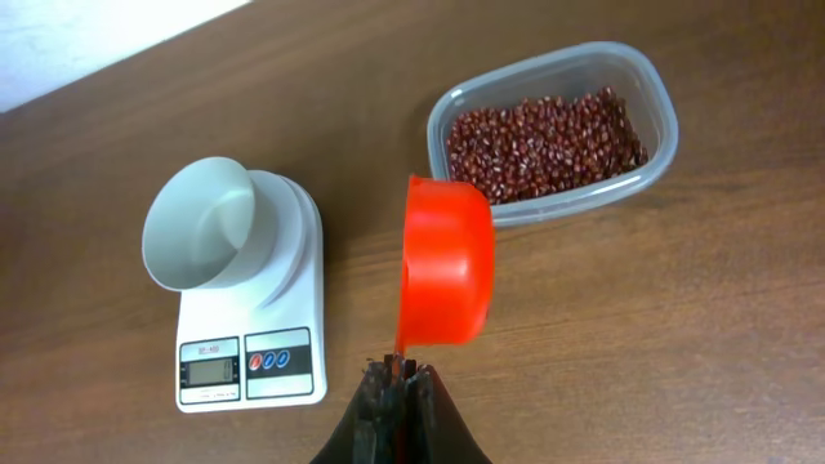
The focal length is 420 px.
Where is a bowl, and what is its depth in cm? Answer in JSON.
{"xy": [206, 232], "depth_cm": 40.1}
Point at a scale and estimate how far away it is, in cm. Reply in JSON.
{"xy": [245, 355], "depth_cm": 37.2}
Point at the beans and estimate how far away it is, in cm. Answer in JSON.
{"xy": [542, 129], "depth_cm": 31.8}
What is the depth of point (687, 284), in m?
0.295
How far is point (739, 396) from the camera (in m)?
0.266
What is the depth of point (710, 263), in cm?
29.5
